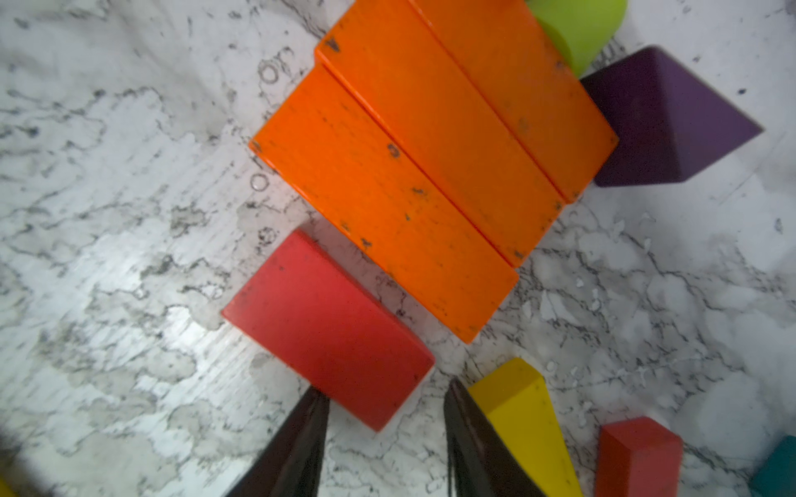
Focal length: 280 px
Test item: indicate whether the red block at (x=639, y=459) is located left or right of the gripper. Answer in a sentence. The red block at (x=639, y=459) lies to the gripper's right.
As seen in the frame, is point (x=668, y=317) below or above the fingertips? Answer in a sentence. Point (x=668, y=317) appears above the fingertips in the frame.
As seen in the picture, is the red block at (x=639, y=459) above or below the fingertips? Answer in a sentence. In the picture, the red block at (x=639, y=459) is below the fingertips.
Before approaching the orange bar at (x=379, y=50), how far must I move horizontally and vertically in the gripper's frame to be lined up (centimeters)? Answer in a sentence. The in-plane displacement from the gripper axis to the orange bar at (x=379, y=50) amounts to 0.3 cm to the left and 9.8 cm up.
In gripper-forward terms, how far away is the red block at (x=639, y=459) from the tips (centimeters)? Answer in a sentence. Looking down the gripper's axis, the fingertips are behind the red block at (x=639, y=459) by 0.6 cm.
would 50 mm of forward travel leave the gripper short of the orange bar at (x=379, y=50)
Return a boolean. False
